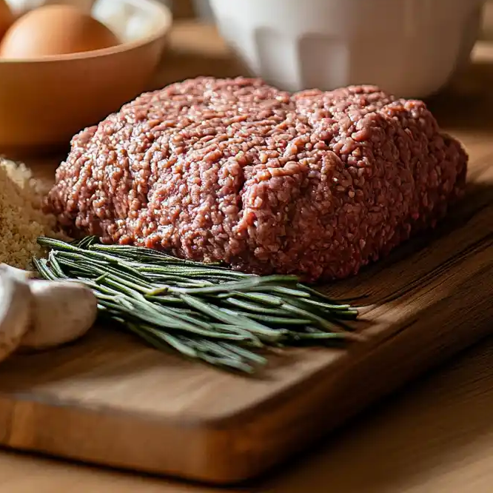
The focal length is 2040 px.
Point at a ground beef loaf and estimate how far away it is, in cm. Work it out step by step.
Pixel: (262, 175)
Opposite edges: (55, 180), (465, 175)
Size in the image = √((465 - 55)² + (180 - 175)²) = 410 px
Real size ≈ 15.0 cm
Depth = focal length · real size / size in the image = 2040 · 15.0 / 410 = 74.6 cm
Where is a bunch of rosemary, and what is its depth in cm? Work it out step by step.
Pixel: (196, 303)
Opposite edges: (34, 262), (341, 337)
Size in the image = √((341 - 34)² + (337 - 262)²) = 316 px
Real size ≈ 10.9 cm
Depth = focal length · real size / size in the image = 2040 · 10.9 / 316 = 70.4 cm
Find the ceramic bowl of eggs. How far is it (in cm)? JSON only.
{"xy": [4, 52], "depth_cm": 84.7}
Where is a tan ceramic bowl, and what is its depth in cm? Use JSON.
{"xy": [20, 84], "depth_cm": 83.4}
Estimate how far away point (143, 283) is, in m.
0.713
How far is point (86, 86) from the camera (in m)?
0.842
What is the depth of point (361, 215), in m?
0.728
